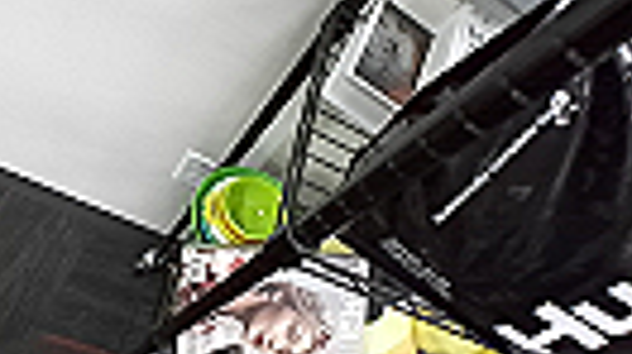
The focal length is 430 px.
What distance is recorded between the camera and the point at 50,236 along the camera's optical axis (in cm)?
111.0

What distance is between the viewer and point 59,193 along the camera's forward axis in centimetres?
114.5

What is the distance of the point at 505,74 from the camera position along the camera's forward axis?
8.74 inches

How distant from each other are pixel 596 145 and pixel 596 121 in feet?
0.060

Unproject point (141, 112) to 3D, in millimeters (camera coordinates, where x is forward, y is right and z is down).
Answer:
(843, -350, -129)

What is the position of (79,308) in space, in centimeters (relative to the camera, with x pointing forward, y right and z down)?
(107.6, -61.2, 34.0)

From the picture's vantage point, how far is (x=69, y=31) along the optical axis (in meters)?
0.719

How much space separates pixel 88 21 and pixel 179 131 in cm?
25.8

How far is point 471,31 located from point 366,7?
13.8 cm

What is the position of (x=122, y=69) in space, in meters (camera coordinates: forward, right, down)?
(0.768, -0.354, -0.197)

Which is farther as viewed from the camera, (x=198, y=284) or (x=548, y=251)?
(x=198, y=284)

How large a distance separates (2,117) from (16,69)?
0.639ft

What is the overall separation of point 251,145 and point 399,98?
14.61 inches

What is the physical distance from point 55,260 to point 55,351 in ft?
0.745

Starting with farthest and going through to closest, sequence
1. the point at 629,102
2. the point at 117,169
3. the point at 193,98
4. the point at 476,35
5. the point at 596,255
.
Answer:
the point at 117,169, the point at 193,98, the point at 476,35, the point at 596,255, the point at 629,102

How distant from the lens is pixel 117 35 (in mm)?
717

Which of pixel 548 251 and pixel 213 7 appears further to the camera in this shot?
pixel 213 7

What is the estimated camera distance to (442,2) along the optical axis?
0.558 m

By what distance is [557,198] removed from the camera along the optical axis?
320 mm

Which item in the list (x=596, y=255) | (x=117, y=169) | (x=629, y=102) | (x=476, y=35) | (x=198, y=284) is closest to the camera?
(x=629, y=102)

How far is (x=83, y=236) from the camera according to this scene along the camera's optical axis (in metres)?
1.152

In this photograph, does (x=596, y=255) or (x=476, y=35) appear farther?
(x=476, y=35)

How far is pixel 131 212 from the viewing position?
1.157 m
